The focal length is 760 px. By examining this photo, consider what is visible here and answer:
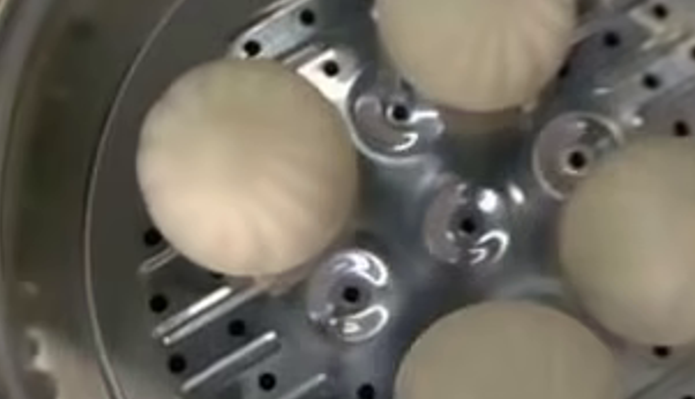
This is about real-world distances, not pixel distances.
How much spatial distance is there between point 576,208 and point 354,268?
0.285 ft

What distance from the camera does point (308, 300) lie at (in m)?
0.291

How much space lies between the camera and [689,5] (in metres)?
0.295

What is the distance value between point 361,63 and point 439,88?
1.61 inches

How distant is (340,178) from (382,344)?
66 mm

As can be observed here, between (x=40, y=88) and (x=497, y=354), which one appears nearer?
(x=497, y=354)

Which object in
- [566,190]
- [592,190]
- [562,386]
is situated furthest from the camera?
[566,190]

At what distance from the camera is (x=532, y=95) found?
283 millimetres

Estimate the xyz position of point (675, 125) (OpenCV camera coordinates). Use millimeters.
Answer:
(132, -30, 290)

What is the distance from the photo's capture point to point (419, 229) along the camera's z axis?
0.293 m

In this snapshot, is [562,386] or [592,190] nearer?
[562,386]

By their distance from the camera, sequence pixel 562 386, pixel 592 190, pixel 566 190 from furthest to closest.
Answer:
pixel 566 190 → pixel 592 190 → pixel 562 386

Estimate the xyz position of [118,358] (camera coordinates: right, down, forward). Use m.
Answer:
(-0.081, 0.058, 0.287)

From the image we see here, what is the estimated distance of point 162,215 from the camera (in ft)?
0.866

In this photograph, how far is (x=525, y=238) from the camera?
28.7cm

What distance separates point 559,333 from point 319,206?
91mm

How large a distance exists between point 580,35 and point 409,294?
4.94 inches

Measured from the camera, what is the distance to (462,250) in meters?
0.289

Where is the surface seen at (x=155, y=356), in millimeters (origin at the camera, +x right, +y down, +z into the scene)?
(-69, 58, 290)

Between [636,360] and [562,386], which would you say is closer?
[562,386]

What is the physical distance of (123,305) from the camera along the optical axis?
293mm

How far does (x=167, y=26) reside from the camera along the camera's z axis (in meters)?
0.313

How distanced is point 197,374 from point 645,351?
16.7 centimetres
